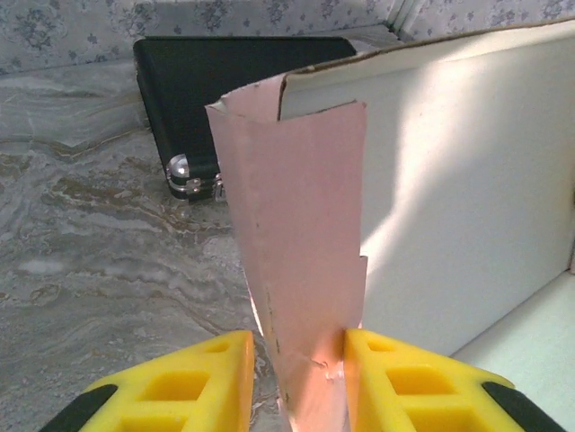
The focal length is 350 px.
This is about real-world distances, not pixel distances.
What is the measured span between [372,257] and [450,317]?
7.1cm

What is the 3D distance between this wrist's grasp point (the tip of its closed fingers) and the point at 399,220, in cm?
5.4

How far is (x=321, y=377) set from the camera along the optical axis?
8.9 cm

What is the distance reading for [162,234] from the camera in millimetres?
344

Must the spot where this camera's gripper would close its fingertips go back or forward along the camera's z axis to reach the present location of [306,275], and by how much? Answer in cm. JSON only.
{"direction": "back", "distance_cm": 1.7}

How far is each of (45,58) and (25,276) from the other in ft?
0.992

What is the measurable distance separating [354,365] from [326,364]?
1.4cm

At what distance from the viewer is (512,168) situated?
5.78 inches

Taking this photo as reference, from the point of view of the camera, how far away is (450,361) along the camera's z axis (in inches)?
2.78

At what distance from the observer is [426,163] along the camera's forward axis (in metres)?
0.115

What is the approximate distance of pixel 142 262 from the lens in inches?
12.74

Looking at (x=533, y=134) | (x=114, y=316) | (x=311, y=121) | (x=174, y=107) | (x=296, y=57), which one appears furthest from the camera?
(x=296, y=57)

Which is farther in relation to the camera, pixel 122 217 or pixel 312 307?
pixel 122 217

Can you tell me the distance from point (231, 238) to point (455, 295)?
246mm

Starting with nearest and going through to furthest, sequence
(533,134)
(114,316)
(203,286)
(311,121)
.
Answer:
(311,121) < (533,134) < (114,316) < (203,286)

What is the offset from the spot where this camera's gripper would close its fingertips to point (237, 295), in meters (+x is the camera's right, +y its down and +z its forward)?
(-0.052, 0.039, 0.236)

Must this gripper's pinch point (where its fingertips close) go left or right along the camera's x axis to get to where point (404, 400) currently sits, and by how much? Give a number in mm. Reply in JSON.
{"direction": "right", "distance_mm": 18}

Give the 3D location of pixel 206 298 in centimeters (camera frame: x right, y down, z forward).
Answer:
(-7.8, 7.4, 32.0)

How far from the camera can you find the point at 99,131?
39.3cm

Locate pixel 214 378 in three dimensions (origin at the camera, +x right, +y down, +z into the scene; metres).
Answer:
(-0.015, 0.031, 0.066)

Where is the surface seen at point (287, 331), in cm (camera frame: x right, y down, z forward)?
(-0.1, 2.5, 7.7)

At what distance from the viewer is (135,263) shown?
321 mm

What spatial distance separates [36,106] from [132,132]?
0.108 metres

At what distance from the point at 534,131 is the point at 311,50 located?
1.240ft

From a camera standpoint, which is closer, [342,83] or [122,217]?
[342,83]

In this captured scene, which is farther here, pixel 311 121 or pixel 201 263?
pixel 201 263

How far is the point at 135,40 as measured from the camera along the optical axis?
1.592 ft
